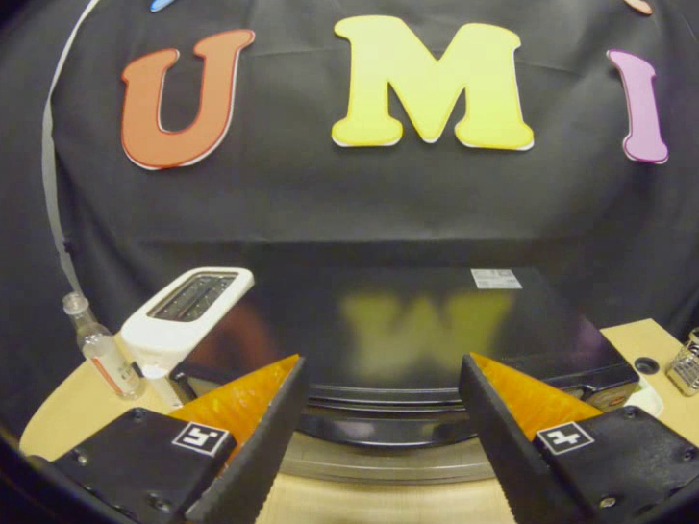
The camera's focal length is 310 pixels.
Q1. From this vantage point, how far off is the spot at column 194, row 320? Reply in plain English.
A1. Roughly 0.293 metres from the viewpoint.

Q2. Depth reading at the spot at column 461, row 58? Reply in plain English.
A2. I'd say 0.400 metres.

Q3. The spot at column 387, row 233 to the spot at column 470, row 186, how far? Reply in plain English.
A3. They're about 0.165 metres apart.

